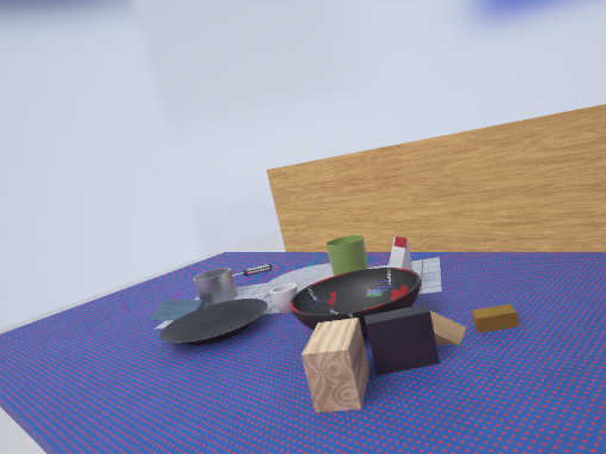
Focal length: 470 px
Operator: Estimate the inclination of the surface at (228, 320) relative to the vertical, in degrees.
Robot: 88
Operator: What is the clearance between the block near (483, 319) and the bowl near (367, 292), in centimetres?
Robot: 7.6
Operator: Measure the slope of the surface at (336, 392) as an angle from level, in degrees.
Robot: 90
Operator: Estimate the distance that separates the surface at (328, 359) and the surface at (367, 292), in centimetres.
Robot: 30.7
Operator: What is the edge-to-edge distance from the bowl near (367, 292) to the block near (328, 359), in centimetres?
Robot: 4.3
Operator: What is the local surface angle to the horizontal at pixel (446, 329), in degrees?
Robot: 29
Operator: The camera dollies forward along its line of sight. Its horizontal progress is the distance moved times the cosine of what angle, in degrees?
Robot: 9
